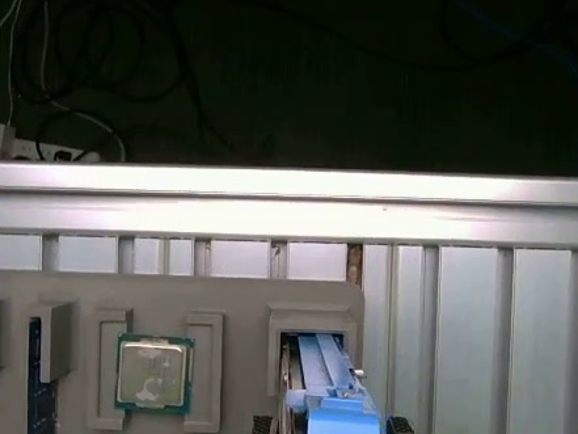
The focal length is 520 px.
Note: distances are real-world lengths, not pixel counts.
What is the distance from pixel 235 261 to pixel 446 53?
0.984 meters

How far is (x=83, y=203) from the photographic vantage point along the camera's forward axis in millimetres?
271

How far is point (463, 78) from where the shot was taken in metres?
1.105

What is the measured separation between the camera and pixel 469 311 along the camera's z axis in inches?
10.56

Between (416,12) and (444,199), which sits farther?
(416,12)

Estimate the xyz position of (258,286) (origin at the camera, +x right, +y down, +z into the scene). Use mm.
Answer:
(-15, 35, 262)

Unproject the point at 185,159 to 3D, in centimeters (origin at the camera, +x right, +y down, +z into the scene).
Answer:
(-21.8, -12.1, 110.6)

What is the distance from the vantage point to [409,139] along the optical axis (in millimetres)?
1103

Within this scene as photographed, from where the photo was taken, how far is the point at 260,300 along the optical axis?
26.0cm

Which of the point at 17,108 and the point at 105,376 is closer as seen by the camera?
the point at 105,376

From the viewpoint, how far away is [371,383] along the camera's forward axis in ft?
0.878

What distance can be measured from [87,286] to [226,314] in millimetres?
71

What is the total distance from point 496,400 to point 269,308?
130 mm

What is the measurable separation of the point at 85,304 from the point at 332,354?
0.451 ft

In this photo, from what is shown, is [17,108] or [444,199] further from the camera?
[17,108]

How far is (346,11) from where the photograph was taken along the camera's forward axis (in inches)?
43.57

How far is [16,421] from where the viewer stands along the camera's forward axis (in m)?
0.259
